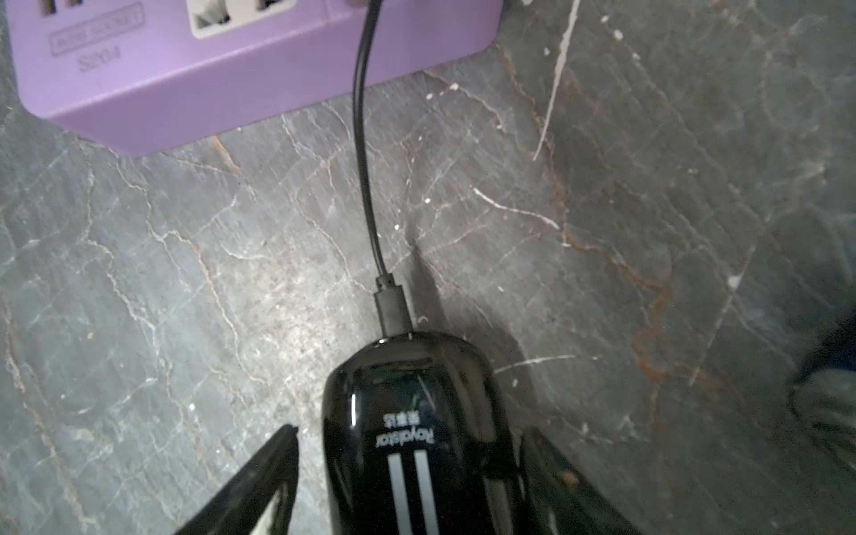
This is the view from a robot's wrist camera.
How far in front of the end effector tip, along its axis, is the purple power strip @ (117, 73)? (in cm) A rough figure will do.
4cm forward.
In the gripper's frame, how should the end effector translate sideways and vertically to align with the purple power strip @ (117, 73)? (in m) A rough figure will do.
The gripper should go 0.09m left and 0.10m up.
